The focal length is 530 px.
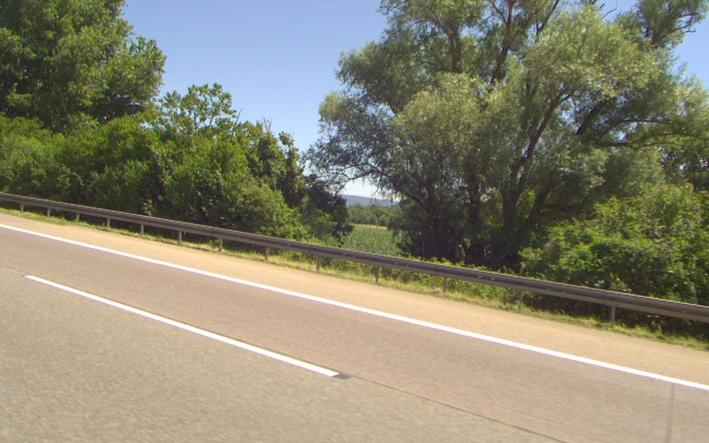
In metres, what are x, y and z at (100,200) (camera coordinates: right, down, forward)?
(-11.12, -0.86, 23.02)

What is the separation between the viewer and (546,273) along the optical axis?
1482 cm

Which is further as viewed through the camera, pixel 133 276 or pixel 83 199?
pixel 83 199

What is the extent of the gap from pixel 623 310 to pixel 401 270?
5.44m

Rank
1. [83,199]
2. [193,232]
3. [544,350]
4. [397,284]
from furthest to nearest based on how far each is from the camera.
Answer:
[83,199]
[193,232]
[397,284]
[544,350]

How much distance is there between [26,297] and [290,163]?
581 inches

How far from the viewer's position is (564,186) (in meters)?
22.5

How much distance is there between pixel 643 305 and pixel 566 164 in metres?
8.14

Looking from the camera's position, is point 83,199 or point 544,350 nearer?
point 544,350

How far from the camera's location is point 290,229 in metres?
19.2

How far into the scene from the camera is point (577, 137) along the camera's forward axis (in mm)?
23761

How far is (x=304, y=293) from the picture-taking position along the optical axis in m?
10.8

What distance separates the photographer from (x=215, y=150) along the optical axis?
20.7m

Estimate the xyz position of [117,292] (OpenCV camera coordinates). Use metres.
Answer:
(-3.68, 1.06, 8.15)

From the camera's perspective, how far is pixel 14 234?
48.1ft

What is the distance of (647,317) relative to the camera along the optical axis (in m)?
13.1

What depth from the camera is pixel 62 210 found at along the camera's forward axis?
21.9m

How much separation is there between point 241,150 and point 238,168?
2.54m

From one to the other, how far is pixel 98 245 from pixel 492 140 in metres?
13.4

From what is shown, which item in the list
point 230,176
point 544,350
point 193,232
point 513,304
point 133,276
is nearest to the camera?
point 544,350

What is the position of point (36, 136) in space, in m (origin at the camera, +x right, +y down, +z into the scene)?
(-19.93, -5.13, 32.72)

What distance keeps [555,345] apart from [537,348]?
0.35 metres

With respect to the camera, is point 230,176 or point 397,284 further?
point 230,176
